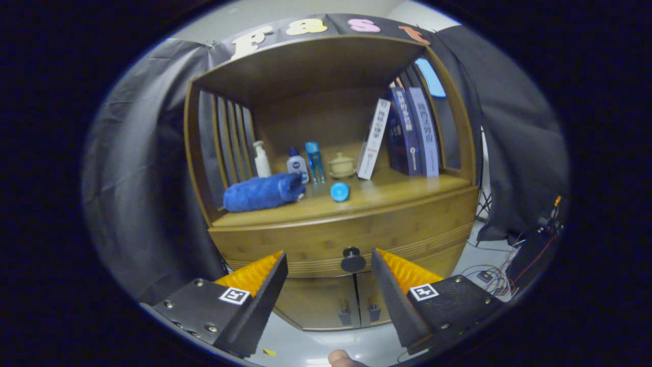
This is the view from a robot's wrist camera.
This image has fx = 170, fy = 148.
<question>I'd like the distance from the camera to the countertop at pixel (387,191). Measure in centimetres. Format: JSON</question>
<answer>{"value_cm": 31}</answer>
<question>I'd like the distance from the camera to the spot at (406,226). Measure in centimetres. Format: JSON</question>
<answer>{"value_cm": 25}</answer>
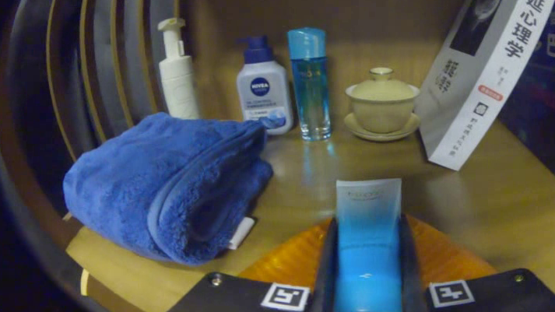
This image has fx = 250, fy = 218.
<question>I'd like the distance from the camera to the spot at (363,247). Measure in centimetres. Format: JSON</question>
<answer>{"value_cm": 11}</answer>
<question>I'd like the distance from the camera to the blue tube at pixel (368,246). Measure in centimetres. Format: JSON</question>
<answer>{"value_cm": 11}</answer>
